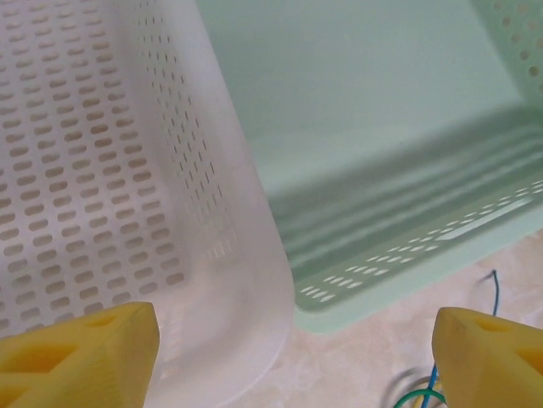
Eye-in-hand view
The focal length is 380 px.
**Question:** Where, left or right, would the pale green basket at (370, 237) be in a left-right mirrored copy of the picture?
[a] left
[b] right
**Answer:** a

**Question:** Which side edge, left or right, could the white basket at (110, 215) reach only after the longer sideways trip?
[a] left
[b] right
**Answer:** b

